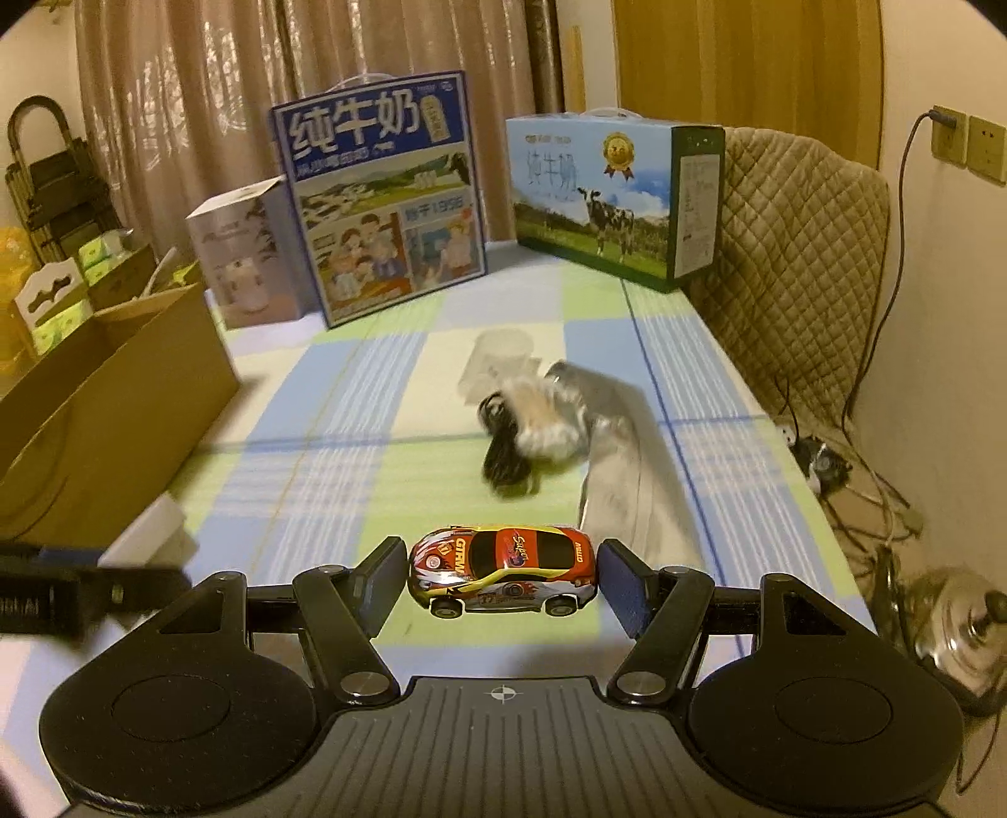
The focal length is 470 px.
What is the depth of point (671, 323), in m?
0.468
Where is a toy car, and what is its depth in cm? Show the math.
Pixel: (459, 569)
Edges: (501, 528), (502, 611)
Size in pixels = √((502 - 501)² + (611 - 528)²) = 83 px
Real size ≈ 2.5 cm
Distance = focal length · real size / size in pixels = 470 · 2.5 / 83 = 14.2 cm
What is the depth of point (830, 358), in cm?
71.2
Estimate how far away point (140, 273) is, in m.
1.065
